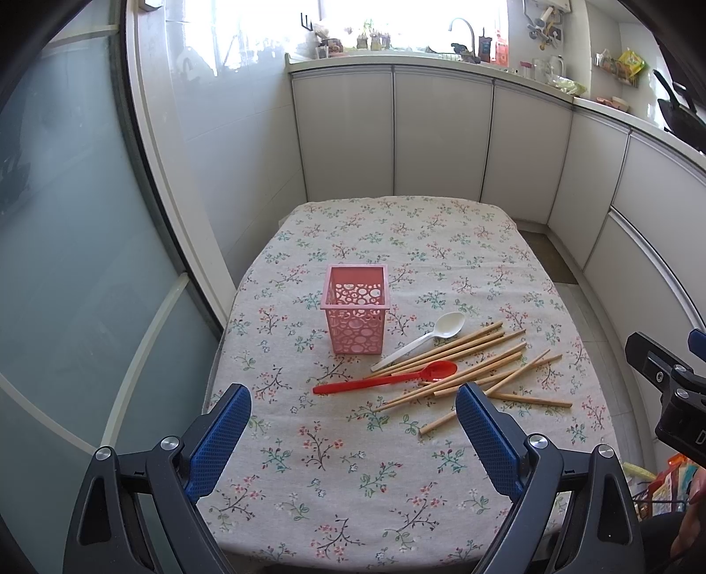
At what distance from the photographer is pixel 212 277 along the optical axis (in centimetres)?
37.3

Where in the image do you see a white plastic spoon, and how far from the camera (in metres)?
(423, 337), 0.373 metres

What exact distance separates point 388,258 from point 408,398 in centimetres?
29.7

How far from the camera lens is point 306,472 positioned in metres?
0.267

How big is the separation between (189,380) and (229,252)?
0.383m

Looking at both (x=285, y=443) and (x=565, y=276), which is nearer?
(x=285, y=443)

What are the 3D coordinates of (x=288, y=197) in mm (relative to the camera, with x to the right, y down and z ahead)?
(-258, -442, 979)

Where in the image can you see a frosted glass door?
(66, 266)

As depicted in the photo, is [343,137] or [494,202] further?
[494,202]

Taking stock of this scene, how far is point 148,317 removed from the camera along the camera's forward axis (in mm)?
258

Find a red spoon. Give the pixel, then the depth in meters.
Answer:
(388, 377), 0.340 meters

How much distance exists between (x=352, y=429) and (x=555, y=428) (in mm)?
278

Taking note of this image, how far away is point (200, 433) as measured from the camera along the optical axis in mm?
72

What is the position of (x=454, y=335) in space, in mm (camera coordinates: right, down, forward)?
(149, 38, 387)

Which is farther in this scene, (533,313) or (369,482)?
(533,313)

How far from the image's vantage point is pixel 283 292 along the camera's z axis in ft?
1.525

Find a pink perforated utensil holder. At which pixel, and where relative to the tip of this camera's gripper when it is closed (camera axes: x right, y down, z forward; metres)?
[356,315], offset (0.002, -0.029, 0.183)

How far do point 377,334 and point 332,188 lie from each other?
100.1 centimetres

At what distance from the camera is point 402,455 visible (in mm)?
278

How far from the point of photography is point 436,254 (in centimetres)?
53.2

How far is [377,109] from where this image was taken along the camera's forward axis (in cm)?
85.2

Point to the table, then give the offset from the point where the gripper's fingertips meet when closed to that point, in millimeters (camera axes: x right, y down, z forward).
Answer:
(398,228), offset (99, -219, 465)
